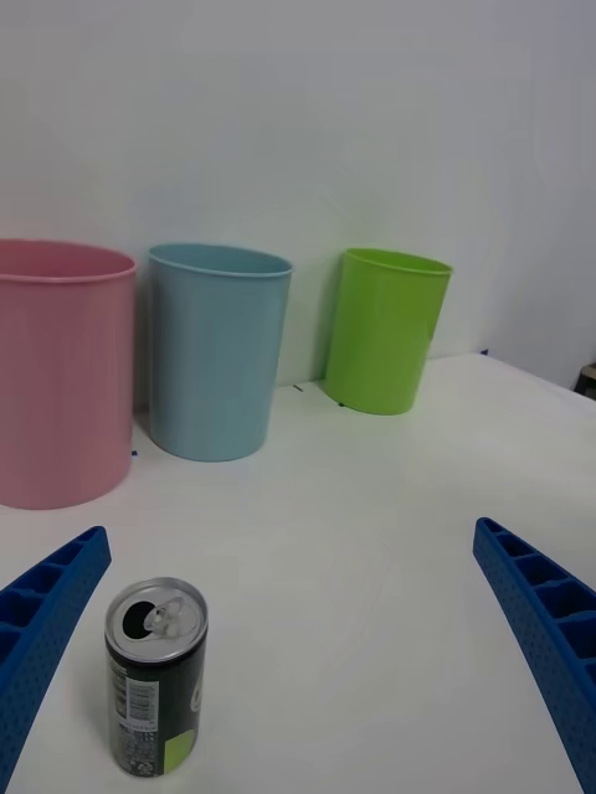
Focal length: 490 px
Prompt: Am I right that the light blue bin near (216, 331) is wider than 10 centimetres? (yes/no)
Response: Yes

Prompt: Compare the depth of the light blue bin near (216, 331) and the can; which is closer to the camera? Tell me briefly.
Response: Looks like the can.

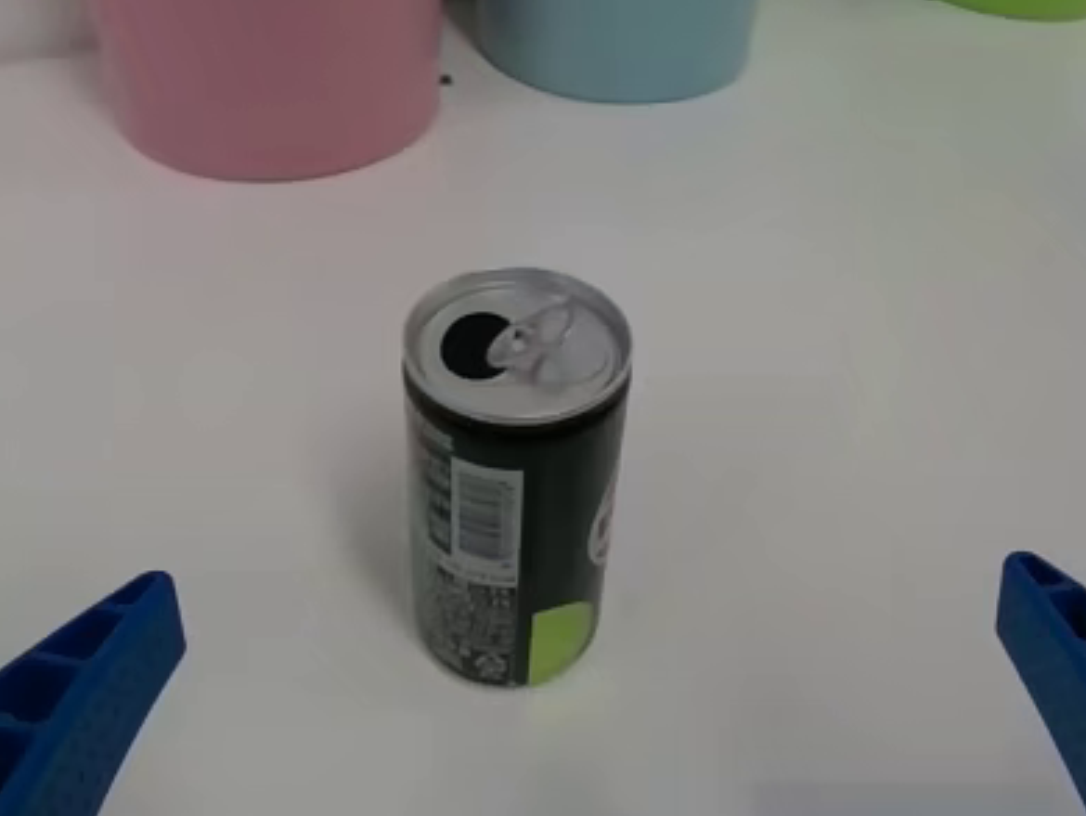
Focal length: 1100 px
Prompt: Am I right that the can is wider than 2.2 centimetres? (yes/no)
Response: Yes

